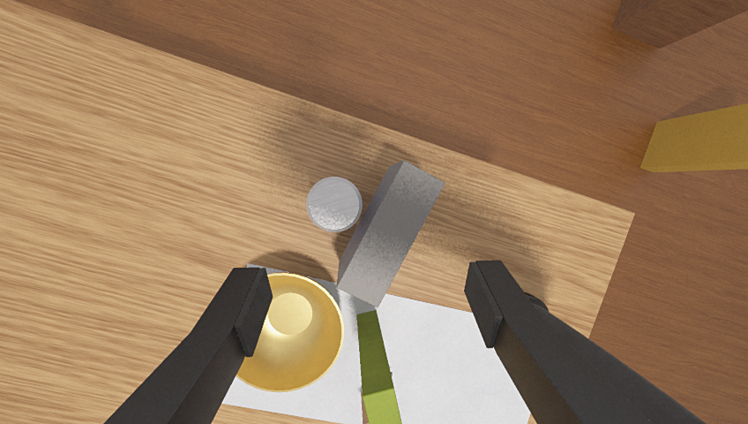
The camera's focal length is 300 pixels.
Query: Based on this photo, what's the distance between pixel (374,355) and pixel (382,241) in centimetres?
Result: 14 cm
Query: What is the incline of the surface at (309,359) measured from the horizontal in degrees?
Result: 57°
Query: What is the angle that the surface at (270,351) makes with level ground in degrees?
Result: 47°
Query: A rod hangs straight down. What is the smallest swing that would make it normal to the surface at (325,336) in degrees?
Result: 51°
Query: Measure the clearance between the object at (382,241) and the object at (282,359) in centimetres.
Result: 3 cm
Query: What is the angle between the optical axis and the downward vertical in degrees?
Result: 7°
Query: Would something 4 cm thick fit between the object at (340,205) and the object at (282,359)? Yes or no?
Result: yes
